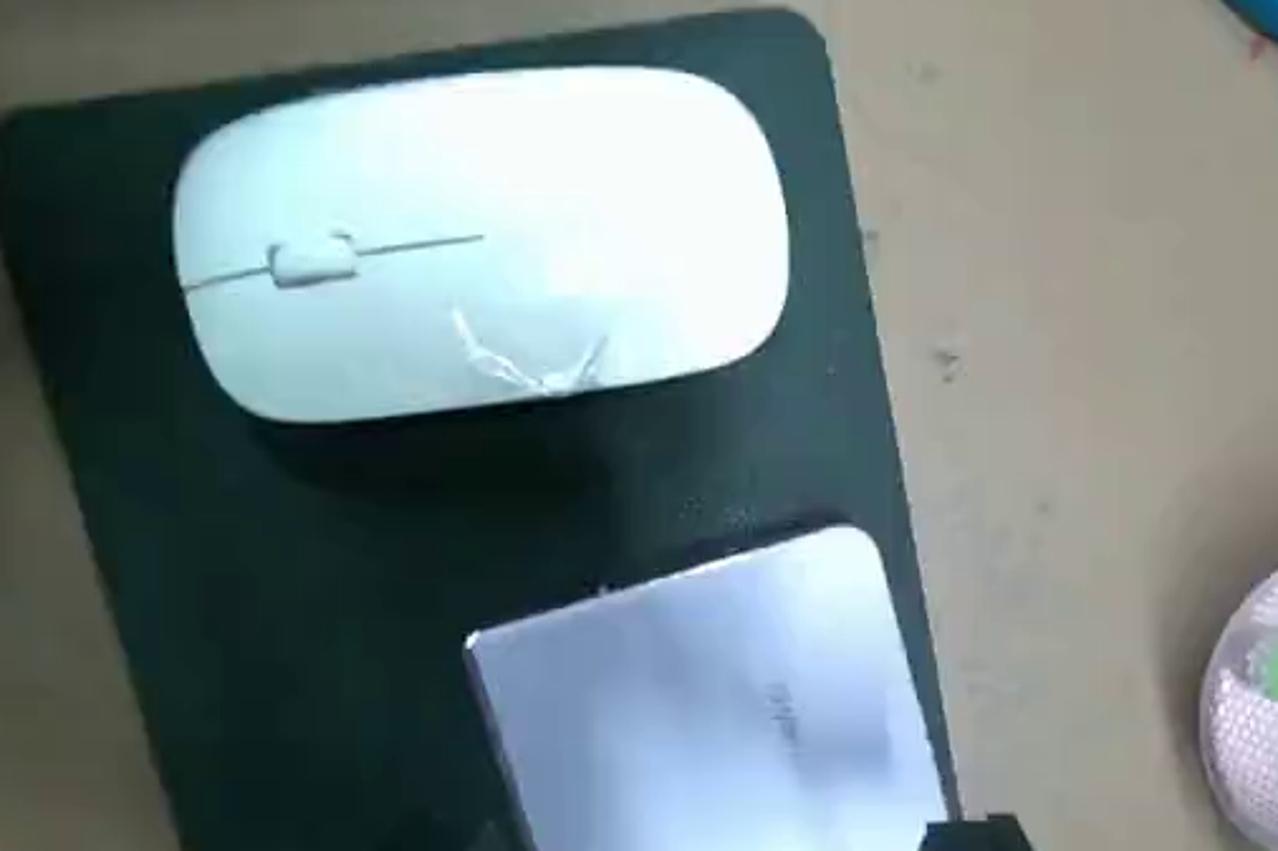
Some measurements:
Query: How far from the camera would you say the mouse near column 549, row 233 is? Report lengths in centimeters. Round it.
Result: 17 cm
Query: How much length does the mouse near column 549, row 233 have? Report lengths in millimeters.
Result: 110 mm
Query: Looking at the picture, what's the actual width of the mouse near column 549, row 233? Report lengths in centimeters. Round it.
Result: 6 cm
